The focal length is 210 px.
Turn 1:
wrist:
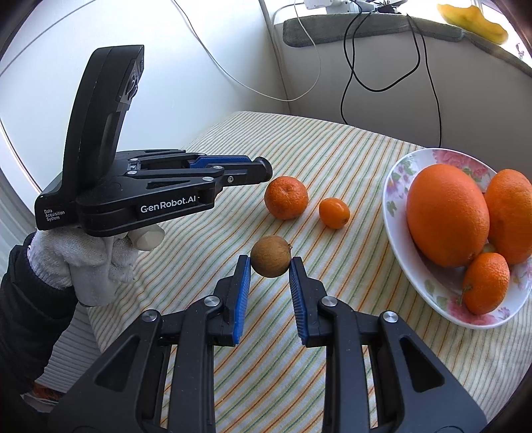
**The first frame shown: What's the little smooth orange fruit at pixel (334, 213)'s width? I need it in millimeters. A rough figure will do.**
26 millimetres

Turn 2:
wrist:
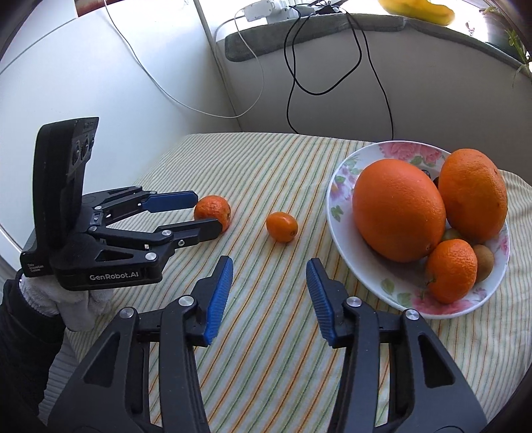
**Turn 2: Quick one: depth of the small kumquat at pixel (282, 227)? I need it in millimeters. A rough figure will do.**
167 millimetres

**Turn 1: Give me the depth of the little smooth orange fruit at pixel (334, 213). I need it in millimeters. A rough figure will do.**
159 millimetres

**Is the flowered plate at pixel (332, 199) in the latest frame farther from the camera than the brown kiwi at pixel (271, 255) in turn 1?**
Yes

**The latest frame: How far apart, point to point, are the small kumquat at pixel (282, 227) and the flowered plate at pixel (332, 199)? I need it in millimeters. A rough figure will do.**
46 millimetres

